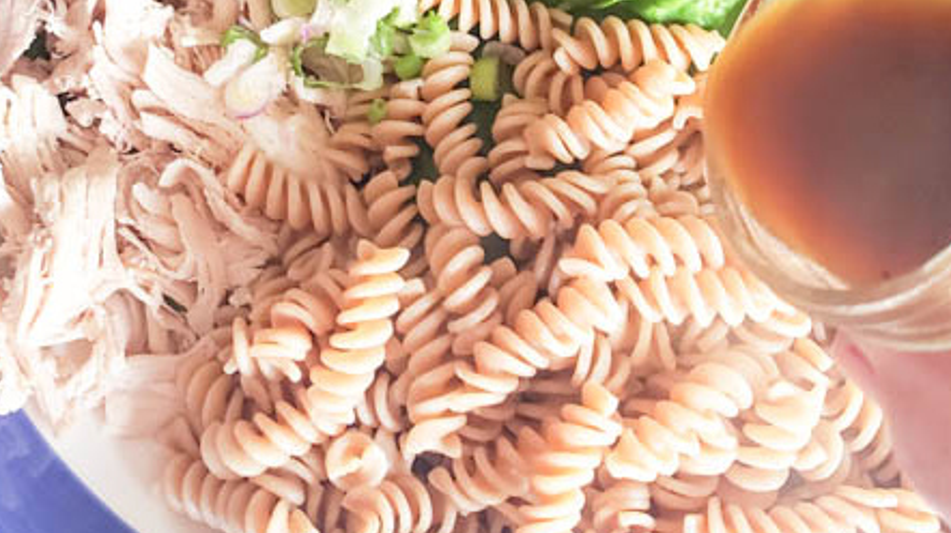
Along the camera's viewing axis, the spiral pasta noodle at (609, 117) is 40.0 cm out.
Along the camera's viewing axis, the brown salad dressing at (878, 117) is 32.6 cm out.
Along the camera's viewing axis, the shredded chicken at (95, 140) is 42.2 cm out.
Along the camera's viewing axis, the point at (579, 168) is 42.0 cm out.
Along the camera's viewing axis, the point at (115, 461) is 40.8 cm out.
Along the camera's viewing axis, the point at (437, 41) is 41.5 cm out.
